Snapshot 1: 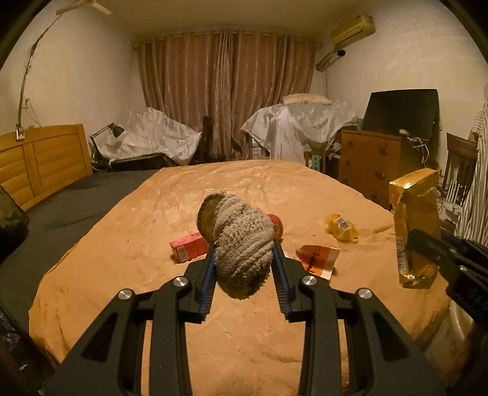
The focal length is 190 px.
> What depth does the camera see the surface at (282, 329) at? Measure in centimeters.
22.4
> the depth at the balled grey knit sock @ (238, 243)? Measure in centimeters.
10.1
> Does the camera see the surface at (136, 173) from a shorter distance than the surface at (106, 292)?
no
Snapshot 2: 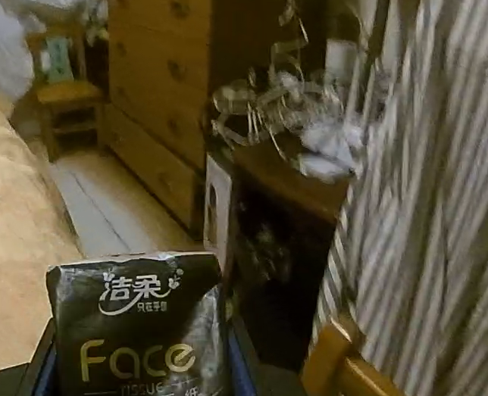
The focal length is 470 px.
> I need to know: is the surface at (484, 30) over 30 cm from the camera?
yes
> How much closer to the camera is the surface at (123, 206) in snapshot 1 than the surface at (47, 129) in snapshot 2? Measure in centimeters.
121.0
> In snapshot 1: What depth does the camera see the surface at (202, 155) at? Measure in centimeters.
225.2
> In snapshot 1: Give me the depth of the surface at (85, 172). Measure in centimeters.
123.8
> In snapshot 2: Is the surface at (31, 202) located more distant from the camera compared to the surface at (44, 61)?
no
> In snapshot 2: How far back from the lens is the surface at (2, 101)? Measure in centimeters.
188.6
